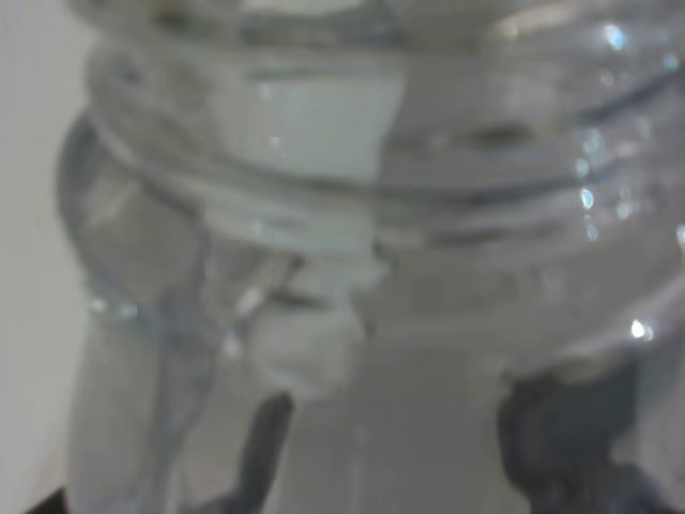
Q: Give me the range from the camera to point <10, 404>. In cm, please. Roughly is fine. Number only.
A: 27
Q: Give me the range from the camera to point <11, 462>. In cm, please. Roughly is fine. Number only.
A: 29
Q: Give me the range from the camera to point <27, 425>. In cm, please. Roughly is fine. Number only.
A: 29
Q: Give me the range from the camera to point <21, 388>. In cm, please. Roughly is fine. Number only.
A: 28
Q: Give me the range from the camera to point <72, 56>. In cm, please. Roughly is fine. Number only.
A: 22
